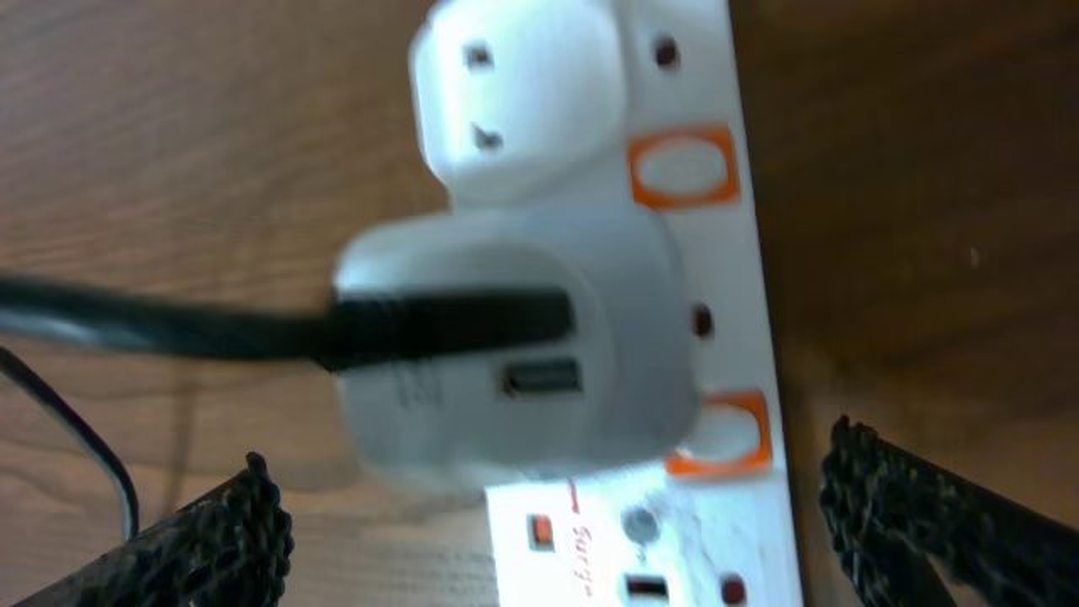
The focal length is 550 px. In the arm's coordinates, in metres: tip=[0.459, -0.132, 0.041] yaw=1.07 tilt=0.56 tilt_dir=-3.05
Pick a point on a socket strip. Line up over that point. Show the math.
Socket strip: pixel (717, 557)
Going straight down, the gripper lands at: (533, 502)
Offset right in the image ≈ 0.030 m
Offset up in the image ≈ -0.018 m
Image right, in the arm's axes = (cos(yaw), sin(yaw)) = (cos(1.07), sin(1.07)) = (0.480, 0.877)
Image up, in the arm's axes = (-sin(yaw), cos(yaw)) = (-0.877, 0.480)
Move = offset right · image right + offset up · image up = 0.030 · (0.480, 0.877) + (-0.018) · (-0.877, 0.480) = (0.030, 0.018) m
Goal = tip + move = (0.459, -0.132) + (0.030, 0.018) = (0.489, -0.114) m
Distance to move = √(0.030² + 0.018²) = 0.035 m
Already lined up (within 0.02 m)? 0.035 ≥ 0.02, so no
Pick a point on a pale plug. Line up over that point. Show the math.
Pale plug: pixel (504, 432)
Going straight down, the gripper lands at: (533, 502)
Offset right in the image ≈ -0.001 m
Offset up in the image ≈ 0.013 m
Image right, in the arm's axes = (cos(yaw), sin(yaw)) = (cos(1.07), sin(1.07)) = (0.480, 0.877)
Image up, in the arm's axes = (-sin(yaw), cos(yaw)) = (-0.877, 0.480)
Move = offset right · image right + offset up · image up = -0.001 · (0.480, 0.877) + 0.013 · (-0.877, 0.480) = (-0.012, 0.005) m
Goal = tip + move = (0.459, -0.132) + (-0.012, 0.005) = (0.447, -0.127) m
Distance to move = √((-0.012)² + 0.005²) = 0.013 m
Already lined up (within 0.02 m)? 0.013 < 0.02, so yes
